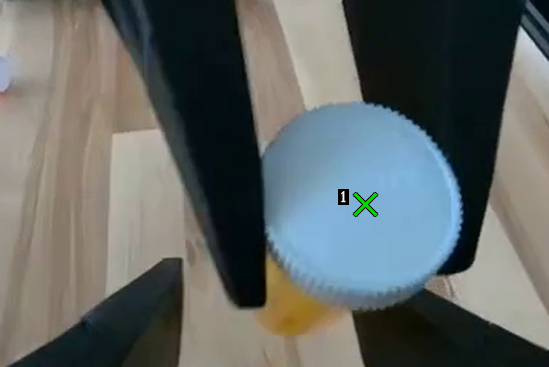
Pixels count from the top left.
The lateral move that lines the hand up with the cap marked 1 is 0.8 centimeters to the right.
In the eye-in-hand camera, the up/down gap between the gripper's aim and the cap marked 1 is 3.2 centimeters up.
